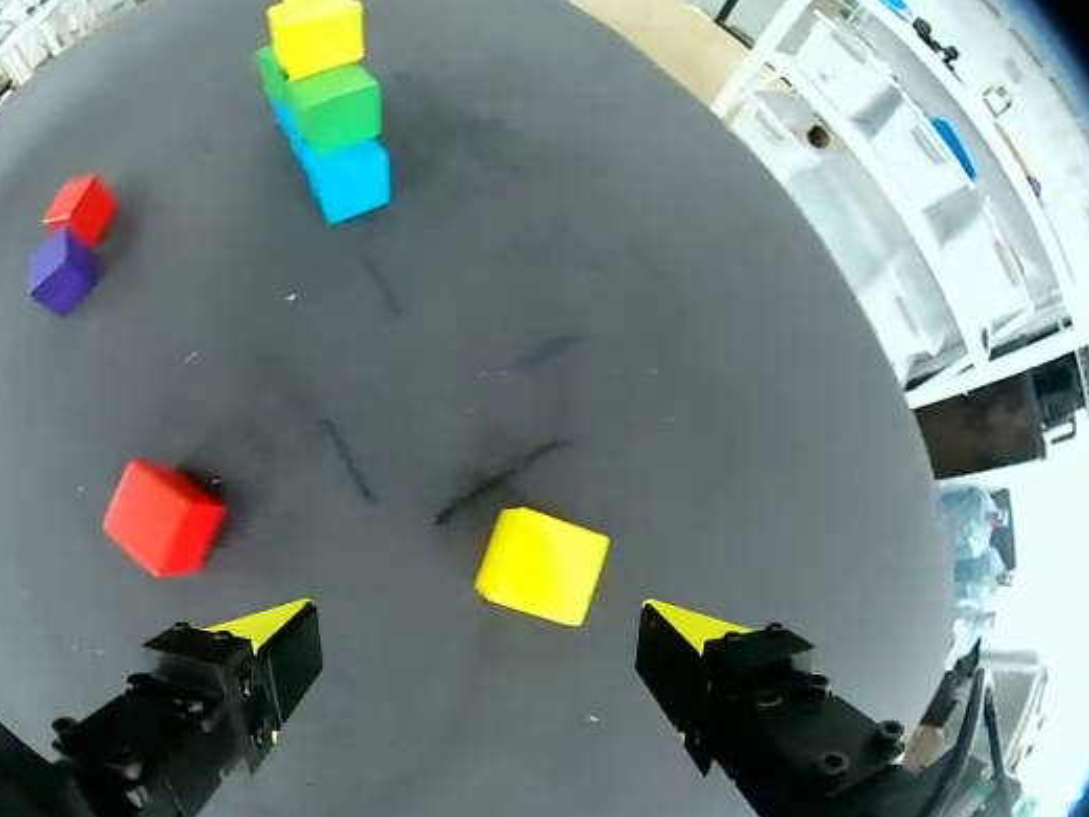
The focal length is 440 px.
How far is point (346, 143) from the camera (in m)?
0.138
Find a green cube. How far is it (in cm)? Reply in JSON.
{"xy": [336, 105], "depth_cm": 11.8}
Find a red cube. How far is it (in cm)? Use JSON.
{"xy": [162, 518], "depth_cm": 11.2}
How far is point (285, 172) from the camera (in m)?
0.171
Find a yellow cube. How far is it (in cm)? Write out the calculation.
Pixel: (539, 570)
Endpoints: (526, 611), (557, 520)
Apparent span = sqrt((557 - 526)**2 + (611 - 520)**2) = 96 px
True span ~ 2.9 cm
Distance = focal length * true span / apparent span = 440 * 2.9 / 96 = 13.3 cm
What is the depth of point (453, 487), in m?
0.159
